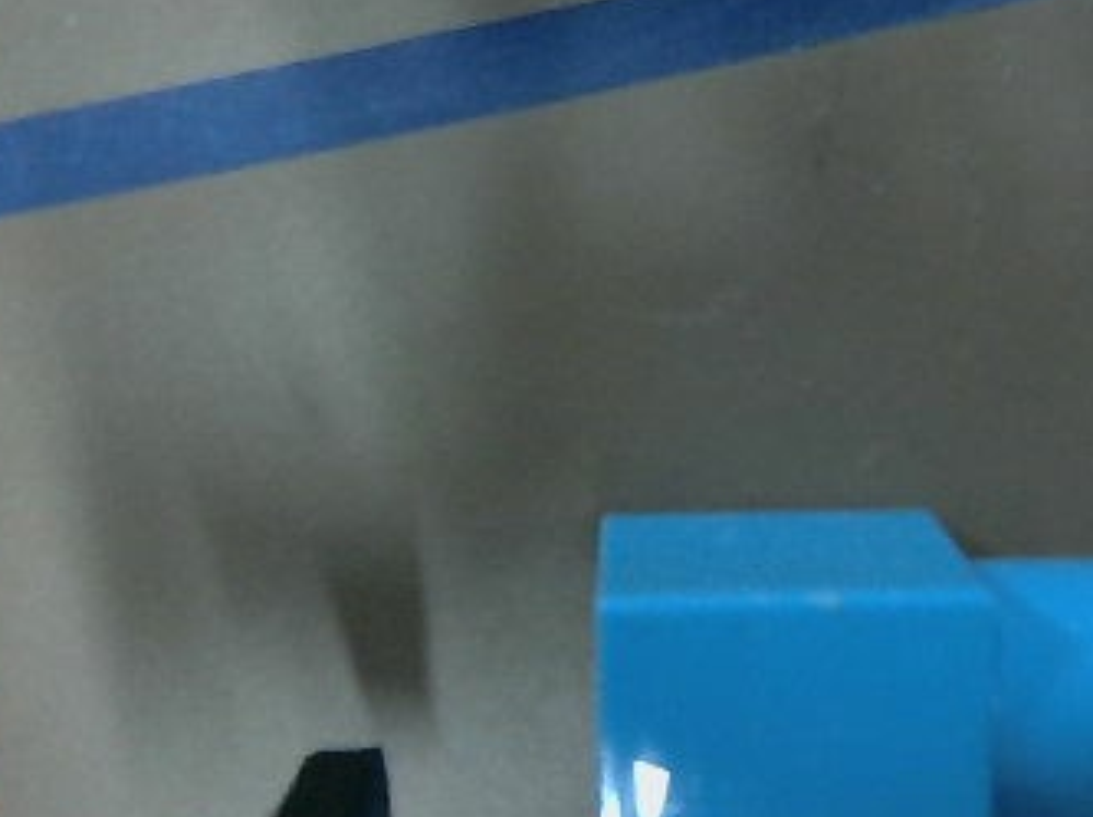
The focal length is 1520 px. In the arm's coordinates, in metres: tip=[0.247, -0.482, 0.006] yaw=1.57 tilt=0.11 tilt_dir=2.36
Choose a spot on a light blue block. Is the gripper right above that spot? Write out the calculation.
Light blue block: at (805, 749)
Spot straight below the gripper: (865, 775)
Error right in the image ~ -0.009 m
Error up in the image ~ 0.012 m
Image right, in the arm's axes = (cos(yaw), sin(yaw)) = (cos(1.57), sin(1.57)) = (0.001, 1.000)
Image up, in the arm's axes = (-sin(yaw), cos(yaw)) = (-1.000, 0.001)
Move = error right * image right + error up * image up = -0.009 * (0.001, 1.000) + 0.012 * (-1.000, 0.001) = (-0.012, -0.009) m
Target = tip + move = (0.247, -0.482) + (-0.012, -0.009) = (0.235, -0.491) m
Length of the move = sqrt((-0.012)**2 + (-0.009)**2) = 0.015 m
Lined up (within 0.02 m)? 0.015 < 0.02, so yes
